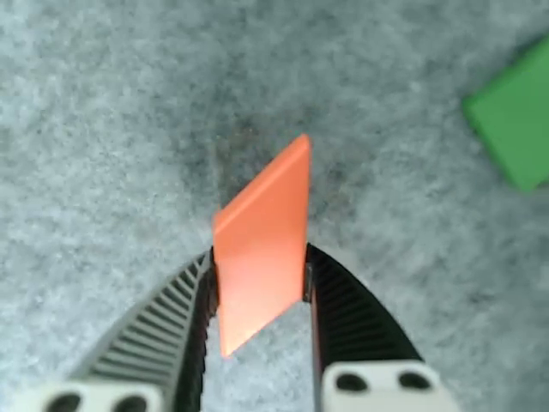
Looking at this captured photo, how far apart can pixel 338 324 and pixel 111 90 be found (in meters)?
0.093

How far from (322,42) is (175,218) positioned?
74 mm

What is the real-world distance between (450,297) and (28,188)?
6.15 inches

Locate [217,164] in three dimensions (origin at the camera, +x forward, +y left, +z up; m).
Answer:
(0.127, 0.018, 0.014)

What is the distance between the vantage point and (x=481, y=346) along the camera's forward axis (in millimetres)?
161

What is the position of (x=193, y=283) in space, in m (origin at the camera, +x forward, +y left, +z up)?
(0.107, 0.022, -0.021)

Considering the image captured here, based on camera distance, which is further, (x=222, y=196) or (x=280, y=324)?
(x=280, y=324)

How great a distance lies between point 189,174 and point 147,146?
0.62 inches

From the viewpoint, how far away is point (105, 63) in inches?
4.46

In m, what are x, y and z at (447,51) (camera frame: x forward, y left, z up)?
(0.114, -0.051, 0.045)

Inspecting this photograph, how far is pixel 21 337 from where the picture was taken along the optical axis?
0.507 ft

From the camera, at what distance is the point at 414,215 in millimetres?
136

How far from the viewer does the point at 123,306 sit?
0.490 ft

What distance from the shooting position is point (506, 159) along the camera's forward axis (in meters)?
0.121

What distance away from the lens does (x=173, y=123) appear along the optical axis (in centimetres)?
12.1

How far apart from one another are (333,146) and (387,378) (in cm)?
7.3

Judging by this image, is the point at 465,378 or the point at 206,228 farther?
the point at 465,378

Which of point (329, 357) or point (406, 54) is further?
point (406, 54)

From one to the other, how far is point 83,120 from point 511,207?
145 millimetres

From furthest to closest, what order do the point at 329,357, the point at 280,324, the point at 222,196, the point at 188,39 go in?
1. the point at 280,324
2. the point at 222,196
3. the point at 188,39
4. the point at 329,357

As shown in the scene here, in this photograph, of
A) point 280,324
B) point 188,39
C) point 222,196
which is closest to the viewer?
point 188,39

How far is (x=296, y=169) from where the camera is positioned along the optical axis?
0.330ft

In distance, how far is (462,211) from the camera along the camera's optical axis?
135mm
